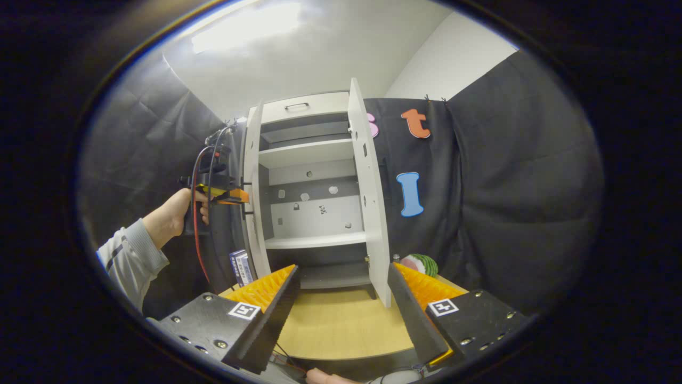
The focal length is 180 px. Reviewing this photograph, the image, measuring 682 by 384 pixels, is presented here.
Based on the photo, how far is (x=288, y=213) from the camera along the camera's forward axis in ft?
2.854

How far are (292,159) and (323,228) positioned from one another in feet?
1.392

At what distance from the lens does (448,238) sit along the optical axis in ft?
3.202

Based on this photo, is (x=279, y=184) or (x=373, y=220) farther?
(x=279, y=184)

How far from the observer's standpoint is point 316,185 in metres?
0.884

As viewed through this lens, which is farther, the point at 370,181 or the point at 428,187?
the point at 428,187

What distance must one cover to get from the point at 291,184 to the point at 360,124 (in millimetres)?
563

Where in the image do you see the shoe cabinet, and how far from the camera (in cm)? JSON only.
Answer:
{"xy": [308, 186], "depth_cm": 88.2}

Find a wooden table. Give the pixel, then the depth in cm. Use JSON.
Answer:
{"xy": [341, 325], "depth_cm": 43.8}

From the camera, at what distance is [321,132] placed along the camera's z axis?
82.4 centimetres

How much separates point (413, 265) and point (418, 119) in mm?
1080

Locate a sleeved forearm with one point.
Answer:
[133,250]

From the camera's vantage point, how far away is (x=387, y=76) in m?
1.676

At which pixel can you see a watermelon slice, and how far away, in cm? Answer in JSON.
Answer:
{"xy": [421, 264], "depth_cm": 69.2}

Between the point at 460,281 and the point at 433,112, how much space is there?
1.506 metres

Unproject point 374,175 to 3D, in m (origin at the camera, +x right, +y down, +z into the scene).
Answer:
(0.077, -0.057, 0.398)

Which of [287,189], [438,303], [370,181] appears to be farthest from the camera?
[287,189]

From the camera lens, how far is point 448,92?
3.238ft

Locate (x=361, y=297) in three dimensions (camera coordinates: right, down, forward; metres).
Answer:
(0.085, 0.507, 0.623)

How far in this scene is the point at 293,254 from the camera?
0.881 metres

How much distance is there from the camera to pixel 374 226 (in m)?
0.453
